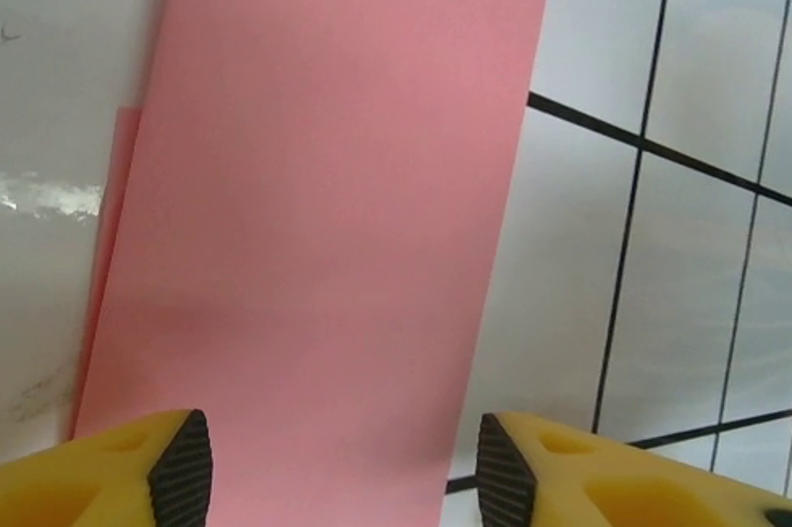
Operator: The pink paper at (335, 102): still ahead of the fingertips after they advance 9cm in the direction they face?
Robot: Nope.
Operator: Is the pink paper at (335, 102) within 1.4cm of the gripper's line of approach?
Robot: Nope.
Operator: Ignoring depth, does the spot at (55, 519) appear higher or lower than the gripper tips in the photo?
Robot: Lower.
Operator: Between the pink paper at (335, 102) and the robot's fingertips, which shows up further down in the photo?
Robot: The robot's fingertips.
